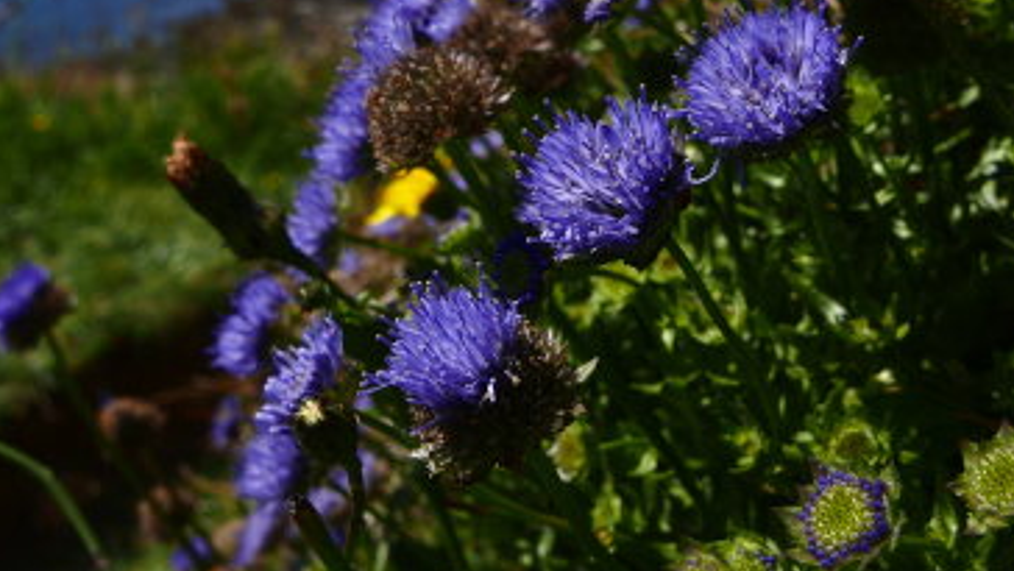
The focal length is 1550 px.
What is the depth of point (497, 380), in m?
0.194
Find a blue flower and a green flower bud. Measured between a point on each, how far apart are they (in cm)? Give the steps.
Blue flower: at (477, 380), depth ≈ 19.2 cm
Green flower bud: at (1009, 477), depth ≈ 19.5 cm
Difference in the image plane ≈ 6.8 cm
Depth difference = 19.5 − 19.2 = 0.3 cm
Total distance = √(difference in the image plane² + depth difference²) = √(6.8² + 0.3²) = 6.8 cm
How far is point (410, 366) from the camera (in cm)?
19.4
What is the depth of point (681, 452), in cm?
26.7
